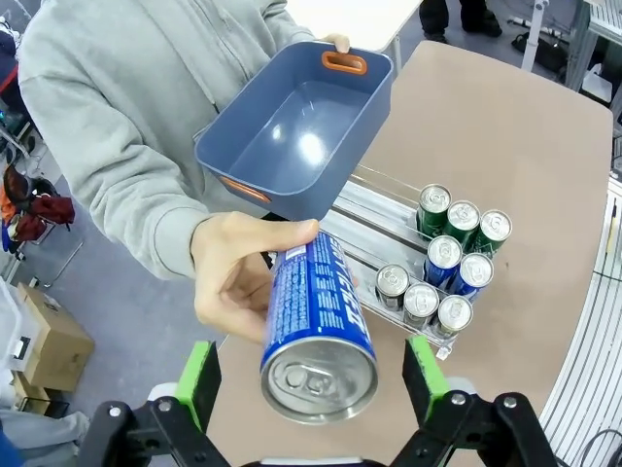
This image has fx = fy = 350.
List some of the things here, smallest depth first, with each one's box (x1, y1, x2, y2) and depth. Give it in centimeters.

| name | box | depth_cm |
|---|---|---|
| silver soda can | [432, 295, 473, 340] | 46.7 |
| green soda can | [471, 210, 512, 259] | 48.5 |
| silver soda can | [404, 283, 439, 328] | 49.0 |
| green soda can | [443, 200, 480, 249] | 50.5 |
| silver soda can | [376, 265, 409, 311] | 51.5 |
| green soda can | [417, 184, 451, 238] | 52.9 |
| white table | [288, 0, 423, 71] | 96.3 |
| cardboard box | [18, 284, 94, 392] | 150.2 |
| dark red cloth | [14, 213, 47, 242] | 174.7 |
| dark red cloth | [28, 197, 75, 224] | 187.2 |

